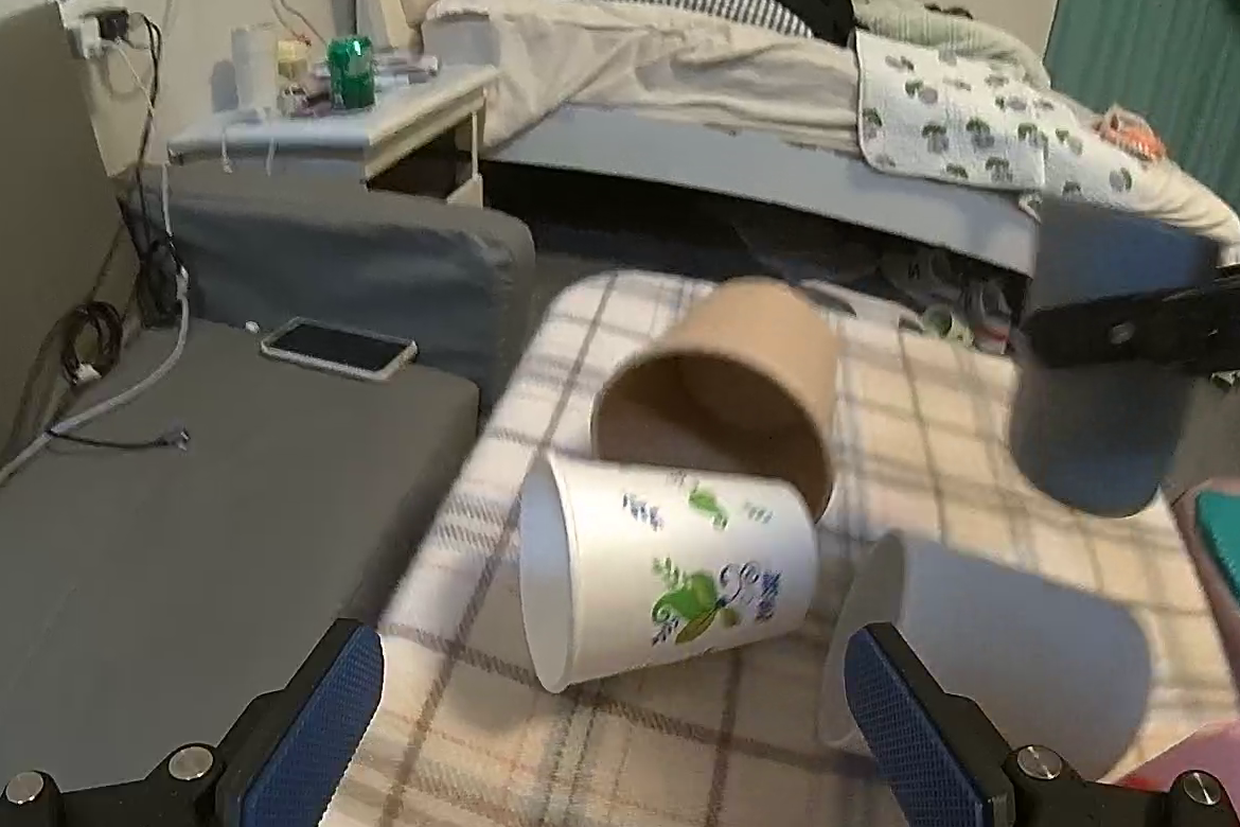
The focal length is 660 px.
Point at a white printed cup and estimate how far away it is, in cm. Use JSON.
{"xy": [669, 576], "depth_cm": 17.1}
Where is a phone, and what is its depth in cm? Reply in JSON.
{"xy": [340, 348], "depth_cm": 63.8}
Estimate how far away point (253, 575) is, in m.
0.437
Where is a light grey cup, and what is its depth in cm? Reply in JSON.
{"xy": [997, 639], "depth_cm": 14.9}
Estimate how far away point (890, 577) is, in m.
0.175
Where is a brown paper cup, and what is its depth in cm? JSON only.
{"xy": [722, 396], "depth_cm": 25.9}
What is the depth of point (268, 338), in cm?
63.8
